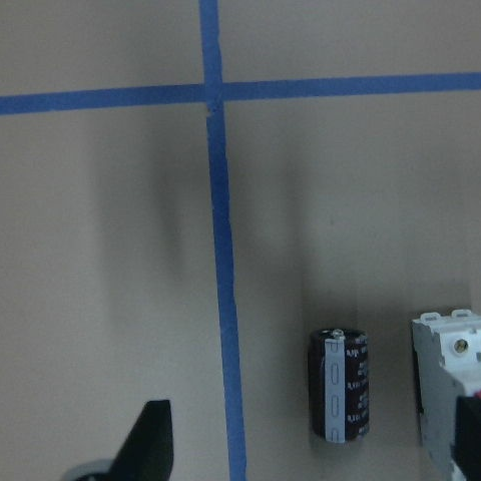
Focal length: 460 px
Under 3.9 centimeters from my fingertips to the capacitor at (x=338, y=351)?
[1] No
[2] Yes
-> [1]
